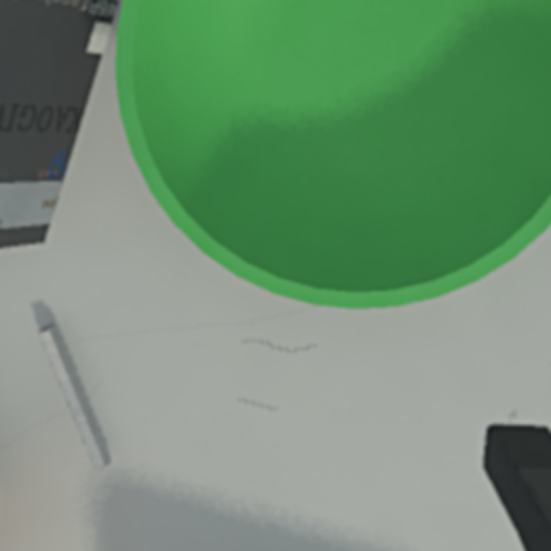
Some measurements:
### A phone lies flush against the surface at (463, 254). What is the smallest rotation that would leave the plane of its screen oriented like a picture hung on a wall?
25 degrees.

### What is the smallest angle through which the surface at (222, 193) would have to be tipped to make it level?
55 degrees.

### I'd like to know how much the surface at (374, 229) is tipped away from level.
49 degrees.

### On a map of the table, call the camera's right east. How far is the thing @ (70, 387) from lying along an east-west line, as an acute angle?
70 degrees.

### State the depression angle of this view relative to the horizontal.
74 degrees.

